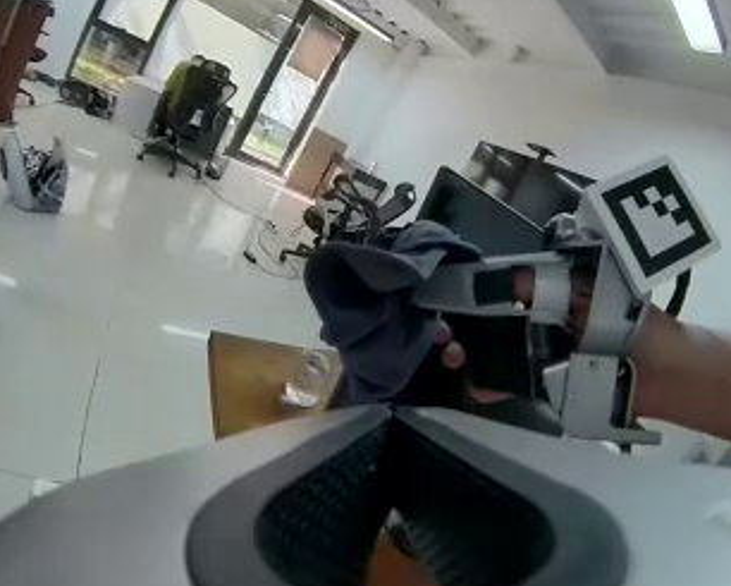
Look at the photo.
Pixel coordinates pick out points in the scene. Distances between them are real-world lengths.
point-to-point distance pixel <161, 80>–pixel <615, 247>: 5.48 m.
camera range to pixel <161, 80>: 3.93 m.
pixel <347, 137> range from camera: 5.01 m.
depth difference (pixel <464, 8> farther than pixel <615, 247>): 2.69 m.
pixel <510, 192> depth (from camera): 2.43 m.
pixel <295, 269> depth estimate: 2.87 m.
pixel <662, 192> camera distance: 0.16 m.
